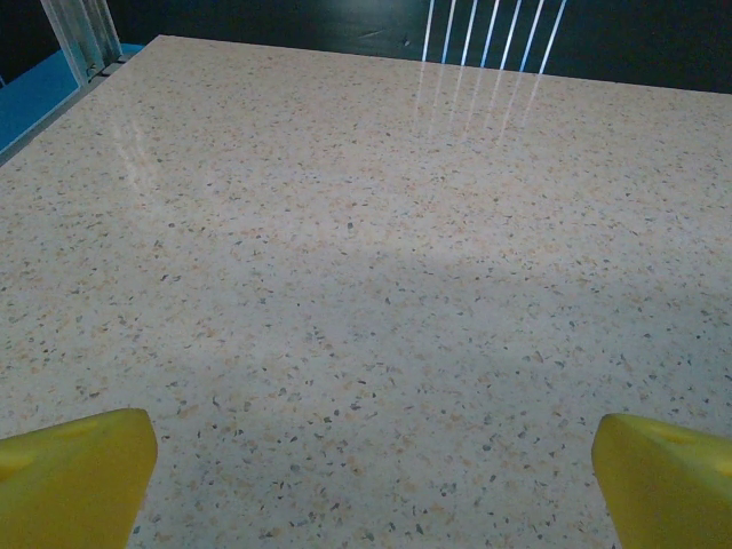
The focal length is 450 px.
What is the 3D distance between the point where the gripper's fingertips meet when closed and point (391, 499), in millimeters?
78

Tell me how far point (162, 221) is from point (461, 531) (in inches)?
8.27

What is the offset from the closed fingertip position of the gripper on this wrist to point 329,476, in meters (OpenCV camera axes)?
(-0.014, 0.039, 0.067)

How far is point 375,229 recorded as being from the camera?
0.828ft

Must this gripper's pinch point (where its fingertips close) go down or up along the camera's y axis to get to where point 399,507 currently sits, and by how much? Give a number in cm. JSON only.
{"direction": "down", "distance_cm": 4.7}

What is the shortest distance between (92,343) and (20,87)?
0.303 meters

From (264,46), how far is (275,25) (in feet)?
0.068

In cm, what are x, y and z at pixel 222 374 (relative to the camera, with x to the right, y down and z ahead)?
(-6.0, 4.2, 18.5)

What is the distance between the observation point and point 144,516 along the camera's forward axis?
148 millimetres

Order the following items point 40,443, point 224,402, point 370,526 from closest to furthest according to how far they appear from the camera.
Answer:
point 40,443, point 370,526, point 224,402

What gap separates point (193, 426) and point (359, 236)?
5.02 inches

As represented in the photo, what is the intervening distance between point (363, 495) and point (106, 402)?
10.6 cm

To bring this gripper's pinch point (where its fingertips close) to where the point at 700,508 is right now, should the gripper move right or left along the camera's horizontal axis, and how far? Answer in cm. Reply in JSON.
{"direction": "right", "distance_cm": 4.8}

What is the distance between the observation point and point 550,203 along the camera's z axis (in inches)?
10.97

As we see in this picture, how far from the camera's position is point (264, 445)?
6.54 inches

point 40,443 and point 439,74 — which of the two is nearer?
point 40,443

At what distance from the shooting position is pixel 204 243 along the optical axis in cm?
23.7

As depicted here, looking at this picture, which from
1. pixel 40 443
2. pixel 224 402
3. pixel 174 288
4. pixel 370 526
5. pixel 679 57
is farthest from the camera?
pixel 679 57

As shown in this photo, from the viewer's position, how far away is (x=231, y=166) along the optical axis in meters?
0.286

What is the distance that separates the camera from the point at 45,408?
0.559 feet

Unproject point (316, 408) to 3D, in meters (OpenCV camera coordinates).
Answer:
(-0.020, 0.054, 0.177)

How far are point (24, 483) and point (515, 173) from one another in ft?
0.972

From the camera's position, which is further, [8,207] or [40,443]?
[8,207]

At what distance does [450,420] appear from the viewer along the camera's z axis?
0.177m

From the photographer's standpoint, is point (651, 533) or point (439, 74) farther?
point (439, 74)

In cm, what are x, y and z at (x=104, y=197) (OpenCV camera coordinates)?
(-15.3, -4.5, 25.8)

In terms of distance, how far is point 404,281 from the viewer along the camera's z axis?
0.742 feet
